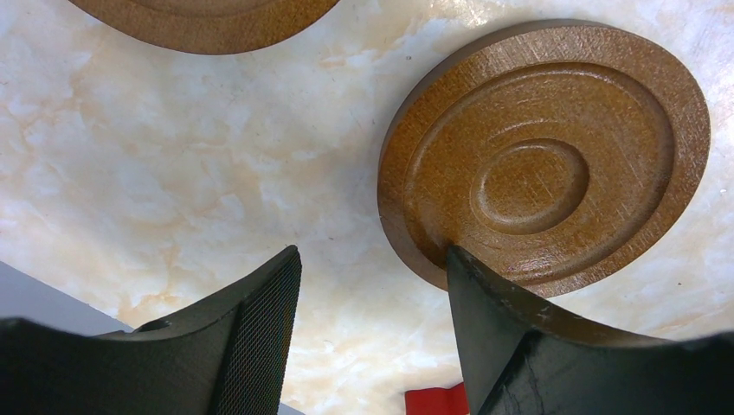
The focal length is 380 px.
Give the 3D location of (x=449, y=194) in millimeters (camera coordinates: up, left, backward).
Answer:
(5, -28, -136)

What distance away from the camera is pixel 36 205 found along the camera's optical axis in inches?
5.92

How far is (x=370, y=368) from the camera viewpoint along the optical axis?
0.694 ft

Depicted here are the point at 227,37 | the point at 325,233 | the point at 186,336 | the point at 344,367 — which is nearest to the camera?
the point at 186,336

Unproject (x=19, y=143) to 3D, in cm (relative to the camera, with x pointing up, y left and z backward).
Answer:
(2.4, 12.9, -13.5)

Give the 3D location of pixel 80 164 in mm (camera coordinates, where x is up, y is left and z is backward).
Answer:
(16, 111, -139)

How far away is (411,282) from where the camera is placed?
0.567 ft

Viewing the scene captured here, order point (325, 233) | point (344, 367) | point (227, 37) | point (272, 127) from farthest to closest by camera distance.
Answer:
point (344, 367), point (325, 233), point (272, 127), point (227, 37)

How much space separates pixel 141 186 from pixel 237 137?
0.05 m

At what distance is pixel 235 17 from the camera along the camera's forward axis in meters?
0.10

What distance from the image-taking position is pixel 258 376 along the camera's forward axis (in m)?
0.09

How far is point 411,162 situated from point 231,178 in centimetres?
6.9

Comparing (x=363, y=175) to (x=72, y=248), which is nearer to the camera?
(x=363, y=175)

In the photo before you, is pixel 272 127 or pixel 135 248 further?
pixel 135 248

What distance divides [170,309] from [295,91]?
0.432 feet

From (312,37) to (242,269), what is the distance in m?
0.10

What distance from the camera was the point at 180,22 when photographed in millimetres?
103

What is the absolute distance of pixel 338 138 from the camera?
133 millimetres

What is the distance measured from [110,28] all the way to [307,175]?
7.6 cm

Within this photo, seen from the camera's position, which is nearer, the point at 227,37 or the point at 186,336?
the point at 186,336

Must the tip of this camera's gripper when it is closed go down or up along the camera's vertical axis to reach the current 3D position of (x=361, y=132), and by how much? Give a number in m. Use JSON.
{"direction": "up", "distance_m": 0.046}

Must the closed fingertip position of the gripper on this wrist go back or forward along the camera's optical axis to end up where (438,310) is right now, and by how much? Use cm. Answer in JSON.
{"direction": "forward", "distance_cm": 3.4}

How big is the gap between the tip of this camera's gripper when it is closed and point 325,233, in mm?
23

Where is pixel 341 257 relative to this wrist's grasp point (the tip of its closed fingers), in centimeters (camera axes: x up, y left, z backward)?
(-0.2, 1.4, -1.5)

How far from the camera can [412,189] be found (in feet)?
0.44

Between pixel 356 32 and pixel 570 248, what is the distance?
11.4cm

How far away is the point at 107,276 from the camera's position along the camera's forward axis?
172 mm
